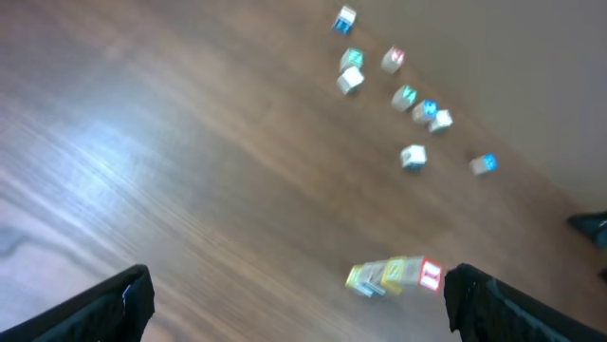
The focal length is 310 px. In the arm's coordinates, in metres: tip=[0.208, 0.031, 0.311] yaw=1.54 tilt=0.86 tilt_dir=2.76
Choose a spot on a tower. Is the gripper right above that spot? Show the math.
Tower: pixel (394, 276)
Going straight down, the gripper lands at: (205, 278)
Gap right in the image ≈ 0.204 m
Gap up in the image ≈ 0.003 m
Image right, in the arm's axes = (cos(yaw), sin(yaw)) = (cos(1.54), sin(1.54)) = (0.031, 1.000)
Image up, in the arm's axes = (-sin(yaw), cos(yaw)) = (-1.000, 0.031)
Move = gap right × image right + gap up × image up = 0.204 × (0.031, 1.000) + 0.003 × (-1.000, 0.031) = (0.003, 0.204) m
New position = tip + move = (0.208, 0.031) + (0.003, 0.204) = (0.211, 0.235) m
Length of the move = √(0.003² + 0.204²) = 0.204 m
Lined up (within 0.02 m)? 0.204 ≥ 0.02, so no
